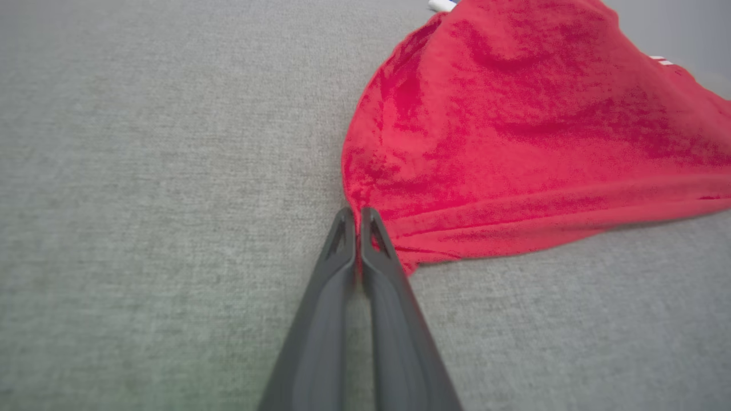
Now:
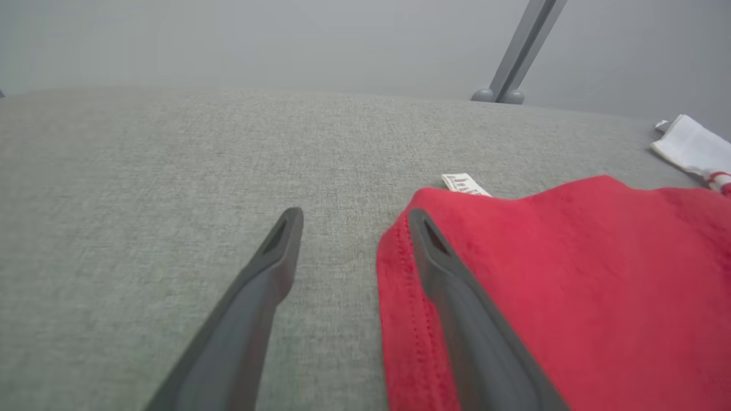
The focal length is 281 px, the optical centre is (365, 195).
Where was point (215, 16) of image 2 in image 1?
out of view
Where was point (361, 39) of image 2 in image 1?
out of view
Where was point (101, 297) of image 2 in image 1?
[94, 28]
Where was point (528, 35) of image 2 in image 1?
out of view
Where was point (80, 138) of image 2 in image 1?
out of view
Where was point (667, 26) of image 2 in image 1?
out of view
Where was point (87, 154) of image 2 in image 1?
out of view
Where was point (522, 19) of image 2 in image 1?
out of view
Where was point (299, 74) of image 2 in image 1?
out of view
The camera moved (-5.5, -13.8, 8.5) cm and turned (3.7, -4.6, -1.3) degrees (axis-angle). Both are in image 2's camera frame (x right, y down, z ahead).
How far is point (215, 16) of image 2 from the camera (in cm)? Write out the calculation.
In image 1: out of view, so can't triangulate
Depth by eye ≈ 42.1 cm
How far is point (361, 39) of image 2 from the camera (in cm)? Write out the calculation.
In image 1: out of view, so can't triangulate
Depth by eye ≈ 45.4 cm
